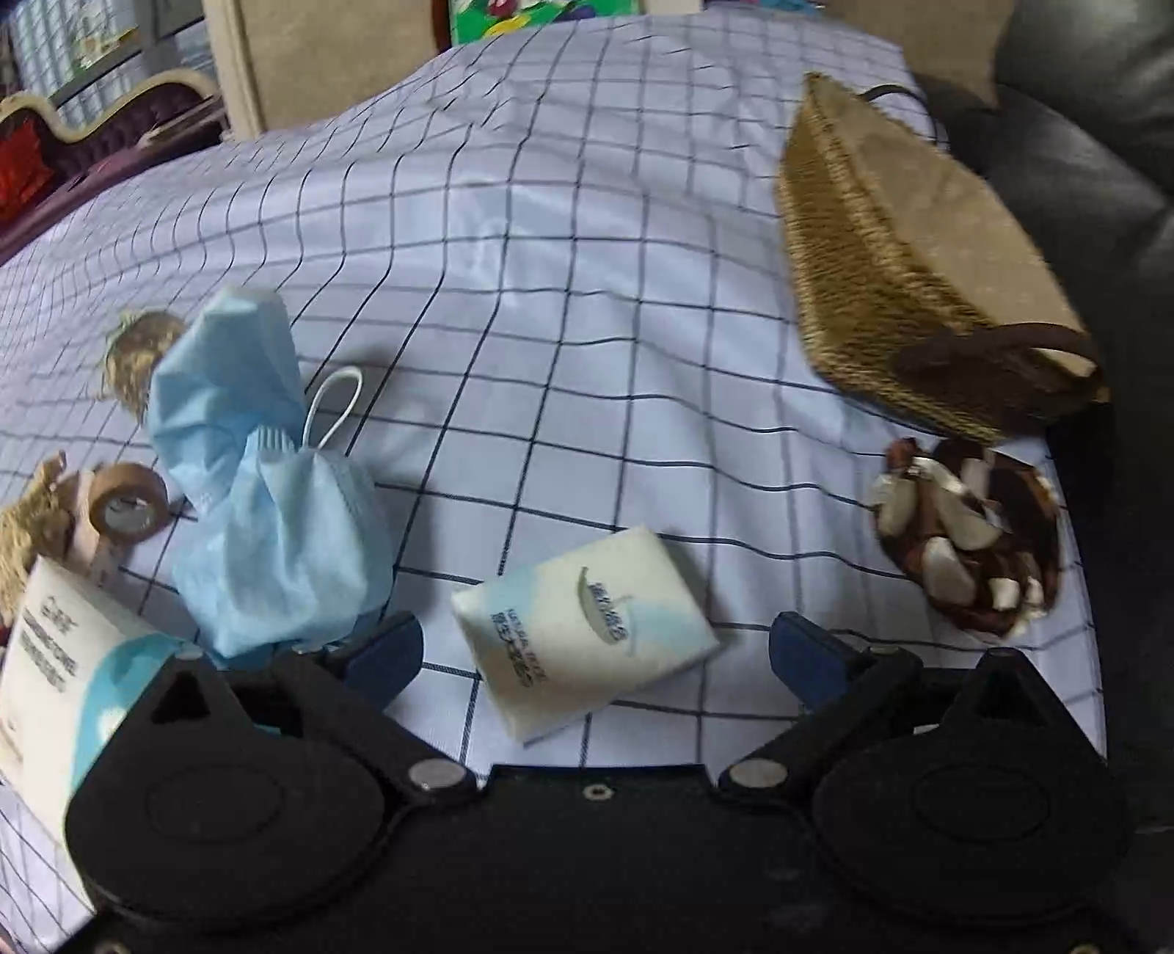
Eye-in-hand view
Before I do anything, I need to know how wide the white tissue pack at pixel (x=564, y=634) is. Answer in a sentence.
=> The real-world width of the white tissue pack at pixel (x=564, y=634) is close to 47 millimeters.
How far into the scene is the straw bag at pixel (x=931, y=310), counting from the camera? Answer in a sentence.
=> The straw bag at pixel (x=931, y=310) is at a depth of 183 millimeters.
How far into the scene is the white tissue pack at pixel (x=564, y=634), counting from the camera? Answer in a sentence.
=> Relative to the camera, the white tissue pack at pixel (x=564, y=634) sits at a depth of 159 millimeters.
